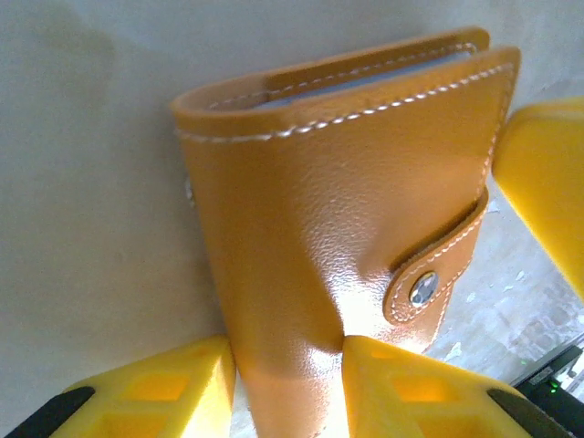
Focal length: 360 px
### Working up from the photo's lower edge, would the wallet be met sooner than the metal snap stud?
No

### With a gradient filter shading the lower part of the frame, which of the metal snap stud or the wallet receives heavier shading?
The metal snap stud

